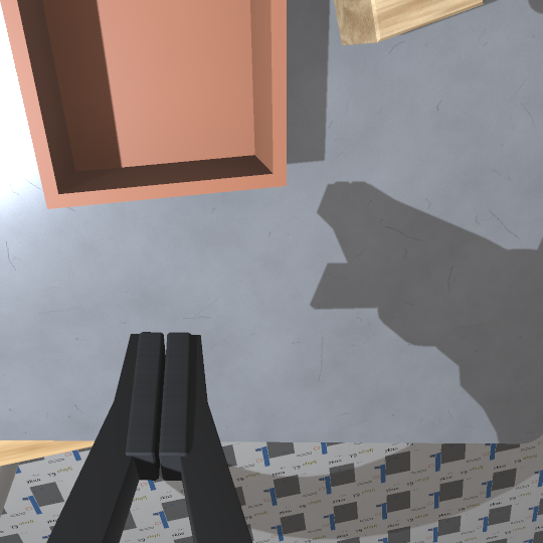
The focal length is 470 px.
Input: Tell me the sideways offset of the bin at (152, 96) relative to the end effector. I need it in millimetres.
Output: Left: 18 millimetres
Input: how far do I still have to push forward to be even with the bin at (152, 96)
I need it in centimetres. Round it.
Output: 16 centimetres
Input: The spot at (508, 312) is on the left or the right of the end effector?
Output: Right
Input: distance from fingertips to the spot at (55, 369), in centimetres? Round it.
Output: 21 centimetres
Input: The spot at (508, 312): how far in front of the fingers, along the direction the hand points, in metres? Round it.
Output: 0.13 metres
